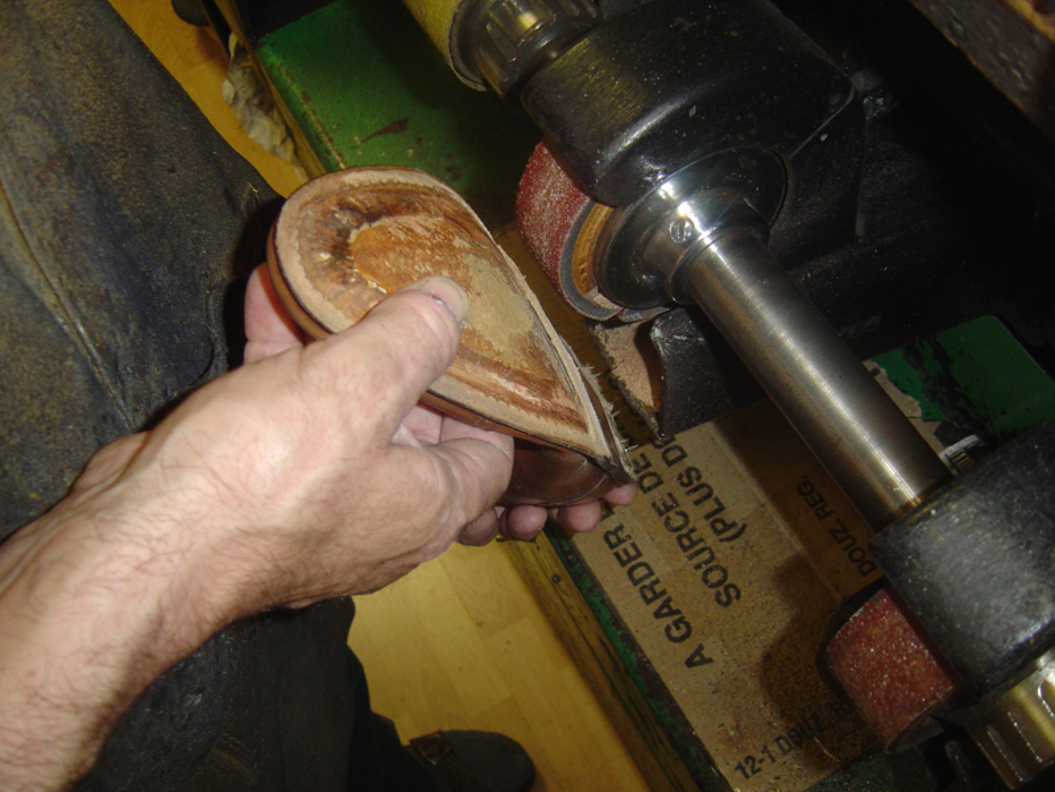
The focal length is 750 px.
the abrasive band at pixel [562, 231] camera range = 336mm
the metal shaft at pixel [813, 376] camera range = 290mm
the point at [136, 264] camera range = 312mm
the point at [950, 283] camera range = 387mm
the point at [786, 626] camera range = 473mm
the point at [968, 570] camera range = 228mm
